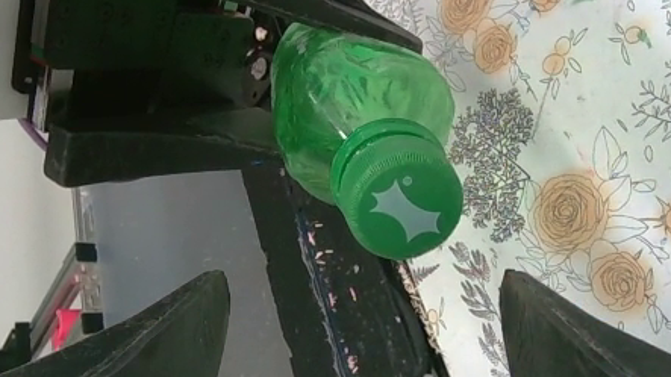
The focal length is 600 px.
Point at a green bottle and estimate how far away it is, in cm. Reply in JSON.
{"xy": [361, 105], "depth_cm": 16.9}
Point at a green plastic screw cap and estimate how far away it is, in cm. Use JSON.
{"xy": [397, 193], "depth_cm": 14.2}
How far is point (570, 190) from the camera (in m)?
0.292
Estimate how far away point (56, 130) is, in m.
0.195
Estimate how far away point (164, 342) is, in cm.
10.3
